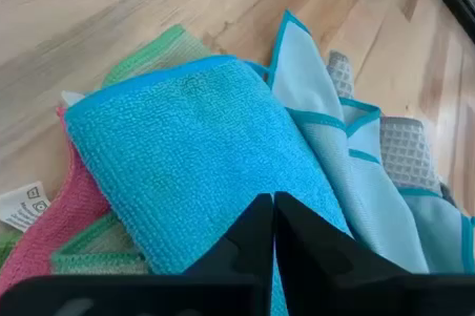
the bright blue towel near (205, 155) offset from fingertips along pointing direction:
39 millimetres
the bright blue towel near (205, 155) side-to-side offset from the gripper axis:
left: 25 millimetres
